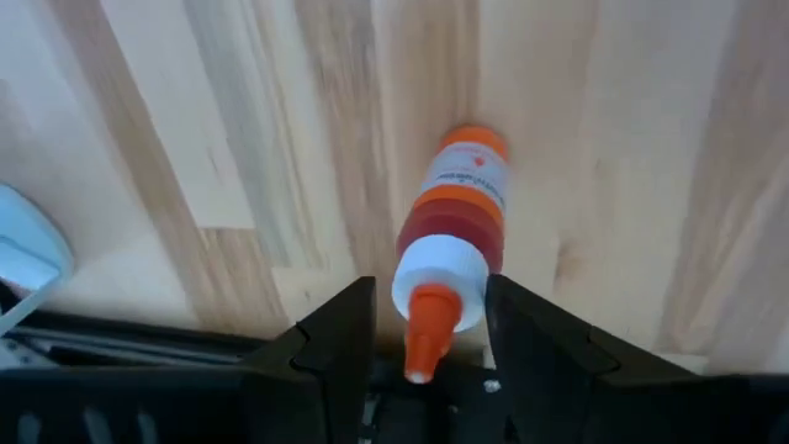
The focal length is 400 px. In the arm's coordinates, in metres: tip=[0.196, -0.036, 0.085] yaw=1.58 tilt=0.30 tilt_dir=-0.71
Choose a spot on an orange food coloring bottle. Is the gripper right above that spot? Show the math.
Orange food coloring bottle: at (455, 228)
Spot straight below the gripper: (434, 296)
Offset right in the image ≈ 0.004 m
Offset up in the image ≈ 0.016 m
Image right, in the arm's axes = (cos(yaw), sin(yaw)) = (cos(1.58), sin(1.58)) = (-0.009, 1.000)
Image up, in the arm's axes = (-sin(yaw), cos(yaw)) = (-1.000, -0.009)
Move = offset right × image right + offset up × image up = 0.004 × (-0.009, 1.000) + 0.016 × (-1.000, -0.009) = (-0.016, 0.004) m
Target = tip + move = (0.196, -0.036) + (-0.016, 0.004) = (0.180, -0.032) m
Length of the move = √((-0.016)² + 0.004²) = 0.016 m
Lined up (within 0.02 m)? 0.016 < 0.02, so yes
